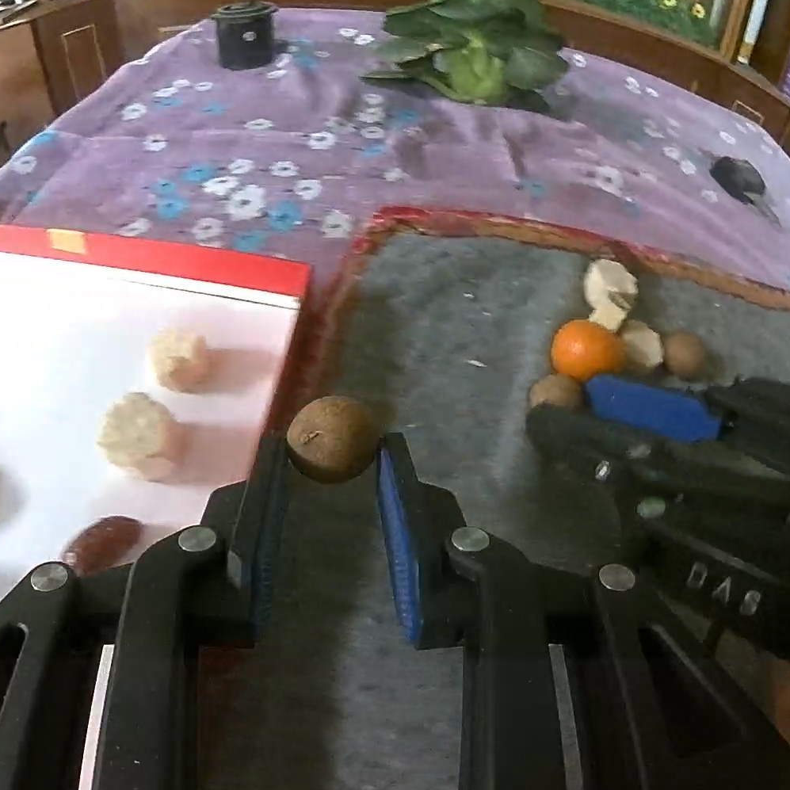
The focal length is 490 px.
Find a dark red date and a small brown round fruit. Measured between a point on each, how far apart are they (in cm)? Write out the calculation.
Dark red date: at (102, 543), depth ≈ 13.9 cm
Small brown round fruit: at (333, 440), depth ≈ 11.2 cm
Offset in the image plane ≈ 8.9 cm
Depth offset = 13.9 - 11.2 = 2.7 cm
Distance = √(offset in the image plane² + depth offset²) = √(8.9² + 2.7²) = 9.3 cm
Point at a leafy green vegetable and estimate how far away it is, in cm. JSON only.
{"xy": [467, 46], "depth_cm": 33.8}
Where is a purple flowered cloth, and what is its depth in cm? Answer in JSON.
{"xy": [257, 133], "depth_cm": 33.8}
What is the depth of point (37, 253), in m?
0.238
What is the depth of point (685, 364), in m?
0.187
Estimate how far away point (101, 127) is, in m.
0.355
